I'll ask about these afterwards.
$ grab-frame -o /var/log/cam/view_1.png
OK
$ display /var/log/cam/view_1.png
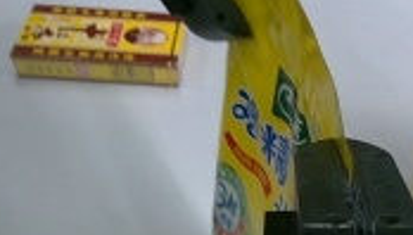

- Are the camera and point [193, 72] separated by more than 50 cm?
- No.
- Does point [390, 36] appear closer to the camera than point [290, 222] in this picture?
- No.
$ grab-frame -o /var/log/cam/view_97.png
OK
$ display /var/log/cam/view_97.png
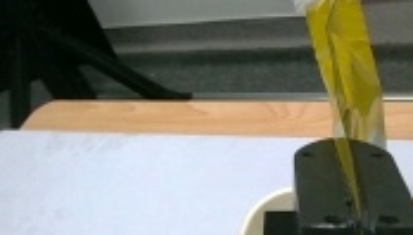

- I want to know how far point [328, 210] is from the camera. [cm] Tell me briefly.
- 8.5 cm or so.
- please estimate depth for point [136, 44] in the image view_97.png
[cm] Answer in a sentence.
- It's about 178.1 cm away.
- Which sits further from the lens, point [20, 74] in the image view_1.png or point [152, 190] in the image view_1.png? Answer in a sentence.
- Point [20, 74] in the image view_1.png lies farther out.
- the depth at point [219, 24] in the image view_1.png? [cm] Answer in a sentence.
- The camera is 17.2 cm from point [219, 24] in the image view_1.png.
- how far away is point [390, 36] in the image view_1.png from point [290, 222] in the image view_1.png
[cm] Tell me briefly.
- Around 38.5 cm.
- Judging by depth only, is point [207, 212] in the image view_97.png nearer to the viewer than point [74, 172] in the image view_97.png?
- Yes.
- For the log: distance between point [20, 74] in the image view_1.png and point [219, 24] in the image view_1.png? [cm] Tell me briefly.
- Around 27.9 cm.
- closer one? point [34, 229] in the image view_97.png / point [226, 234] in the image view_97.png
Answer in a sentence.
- I'd say point [226, 234] in the image view_97.png.
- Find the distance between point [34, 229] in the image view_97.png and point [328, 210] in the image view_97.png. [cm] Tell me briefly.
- Roughly 39.4 cm.
